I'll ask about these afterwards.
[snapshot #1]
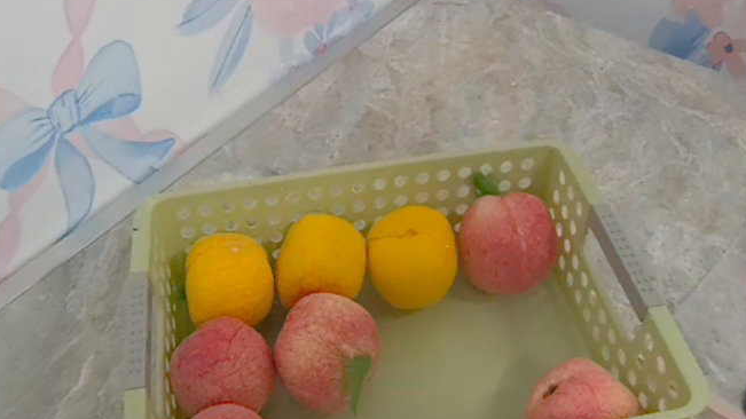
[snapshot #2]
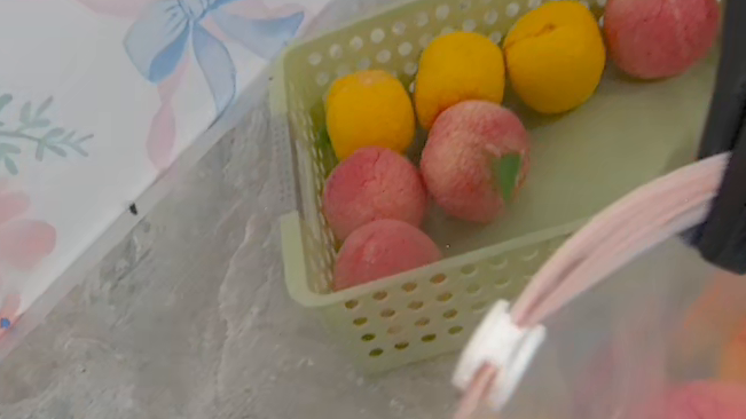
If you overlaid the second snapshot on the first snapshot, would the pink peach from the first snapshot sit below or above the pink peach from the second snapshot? below
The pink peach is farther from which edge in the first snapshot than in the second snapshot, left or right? right
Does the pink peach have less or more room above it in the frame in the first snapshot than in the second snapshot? more
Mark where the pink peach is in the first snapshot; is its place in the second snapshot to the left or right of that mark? right
